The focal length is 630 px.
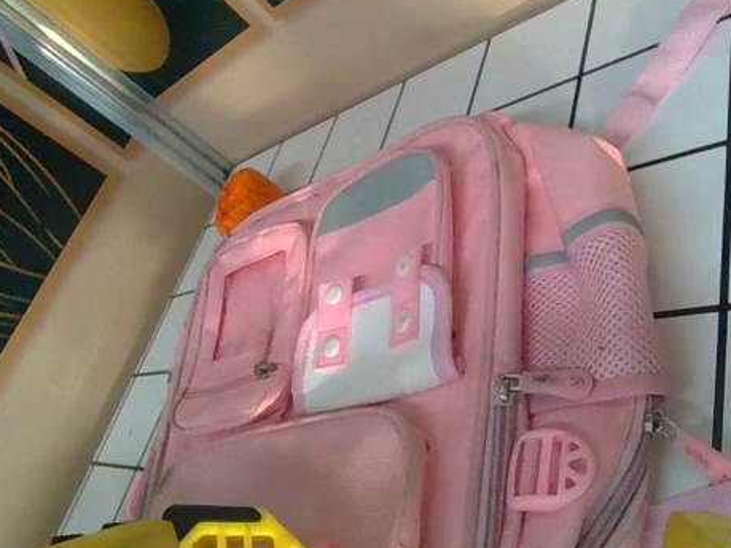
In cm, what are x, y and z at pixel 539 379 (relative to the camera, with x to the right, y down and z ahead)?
(7.7, 4.7, 27.1)

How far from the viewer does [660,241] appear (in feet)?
1.03

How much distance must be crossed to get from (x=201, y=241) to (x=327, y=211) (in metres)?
0.38

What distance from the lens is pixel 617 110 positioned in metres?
0.38

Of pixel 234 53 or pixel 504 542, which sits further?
pixel 234 53

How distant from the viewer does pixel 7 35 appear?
75.3 cm

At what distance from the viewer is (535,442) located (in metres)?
0.26

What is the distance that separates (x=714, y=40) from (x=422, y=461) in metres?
0.30

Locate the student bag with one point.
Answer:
(419,392)

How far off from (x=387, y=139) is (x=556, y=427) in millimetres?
376

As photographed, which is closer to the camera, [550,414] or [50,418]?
[550,414]

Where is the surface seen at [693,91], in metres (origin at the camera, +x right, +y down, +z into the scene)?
(0.188, -0.104, 0.355)

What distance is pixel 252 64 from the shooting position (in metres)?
0.73

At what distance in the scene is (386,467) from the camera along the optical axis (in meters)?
0.28

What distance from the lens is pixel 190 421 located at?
429mm

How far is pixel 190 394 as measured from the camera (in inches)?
17.98

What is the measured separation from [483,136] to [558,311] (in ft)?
0.41

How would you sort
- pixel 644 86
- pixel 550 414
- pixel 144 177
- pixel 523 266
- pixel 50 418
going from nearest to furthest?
pixel 550 414 → pixel 523 266 → pixel 644 86 → pixel 50 418 → pixel 144 177
